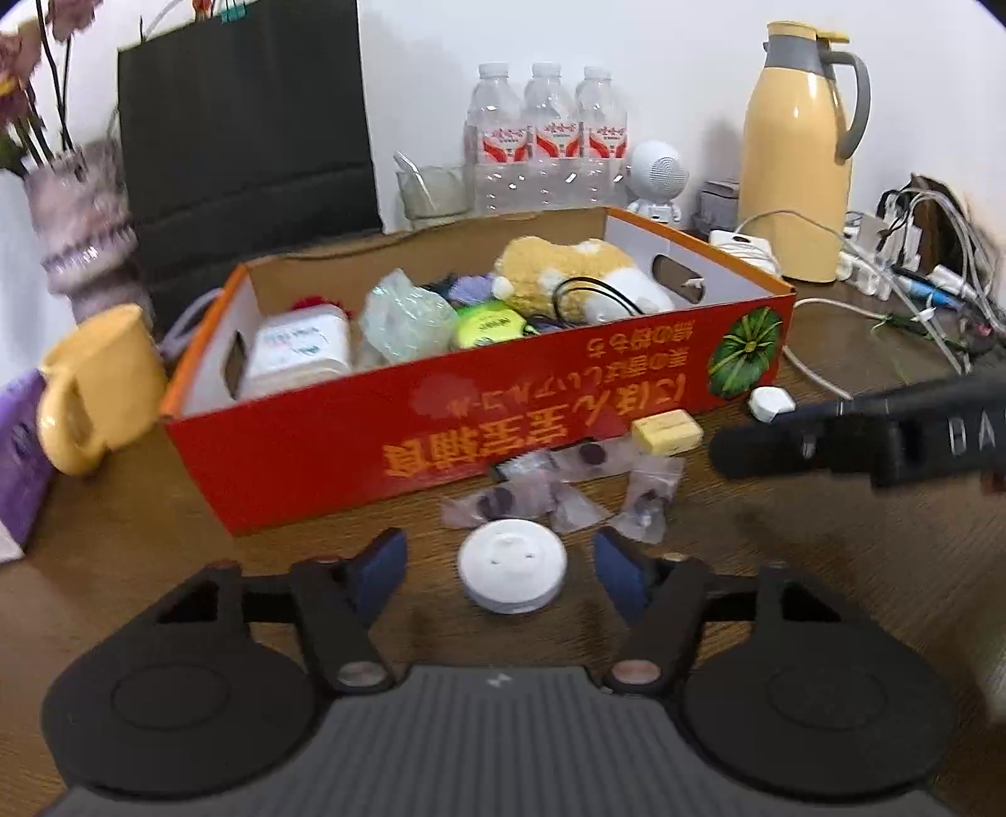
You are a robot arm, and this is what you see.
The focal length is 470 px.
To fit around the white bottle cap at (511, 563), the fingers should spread 0.041 m.
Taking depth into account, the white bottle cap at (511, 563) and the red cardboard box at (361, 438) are 0.078 m apart.
